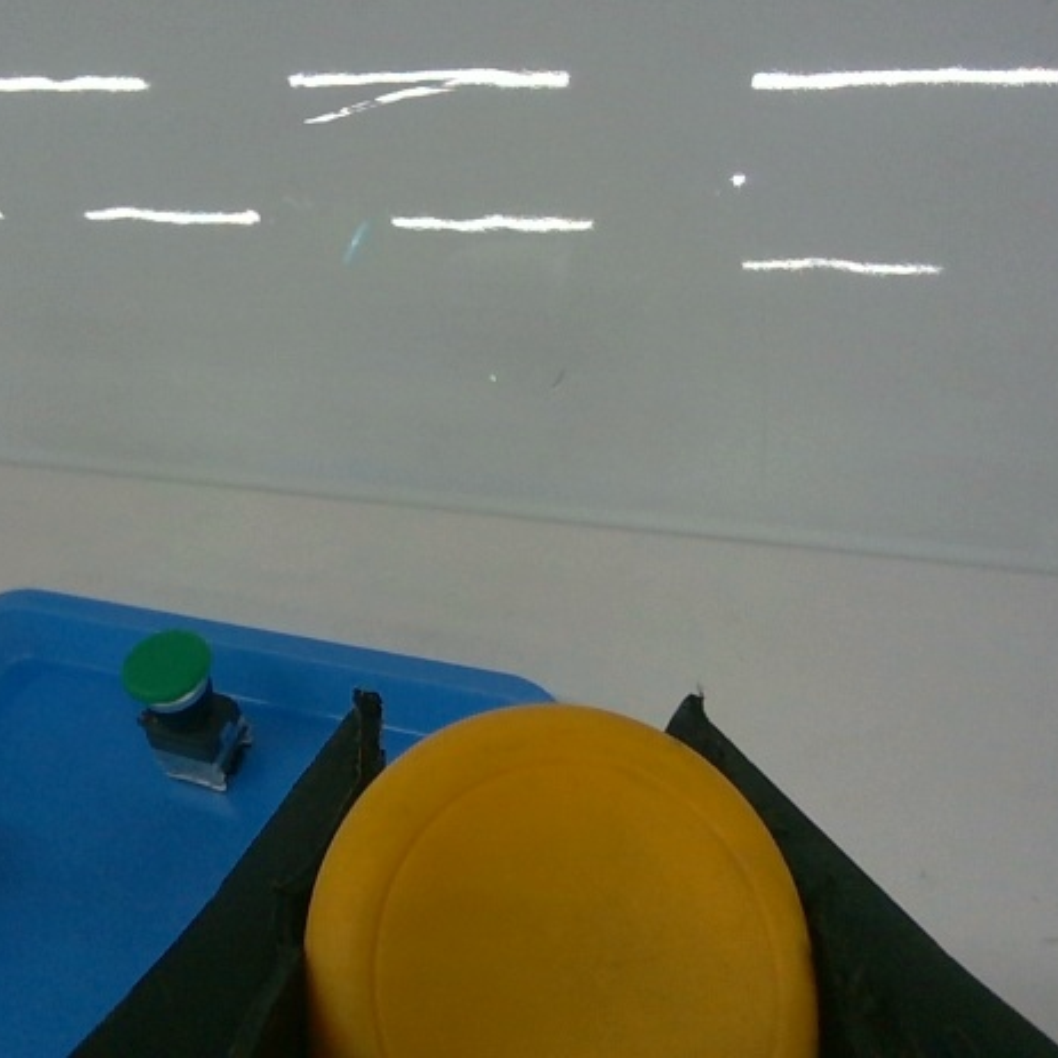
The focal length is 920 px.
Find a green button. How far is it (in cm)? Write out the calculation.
Pixel: (167, 663)
Endpoints: (126, 687), (207, 646)
Size in the image = √((207 - 126)² + (687 - 646)²) = 91 px
True size ≈ 3.6 cm
Distance = focal length · true size / size in the image = 920 · 3.6 / 91 = 36.4 cm
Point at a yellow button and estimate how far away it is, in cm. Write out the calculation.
Pixel: (549, 885)
Endpoints: (318, 880), (791, 880)
Size in the image = 791 - 318 = 473 px
True size ≈ 3.7 cm
Distance = focal length · true size / size in the image = 920 · 3.7 / 473 = 7.2 cm
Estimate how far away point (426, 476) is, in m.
0.565
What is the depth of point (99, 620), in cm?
46.9
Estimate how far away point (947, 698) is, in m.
0.431
